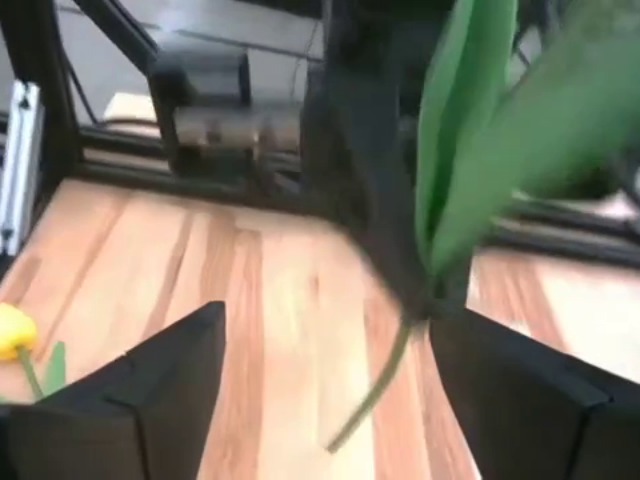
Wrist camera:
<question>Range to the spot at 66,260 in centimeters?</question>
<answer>~37.3cm.</answer>
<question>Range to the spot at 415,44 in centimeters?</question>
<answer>~15.8cm.</answer>
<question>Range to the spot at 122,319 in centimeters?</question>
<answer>~34.9cm.</answer>
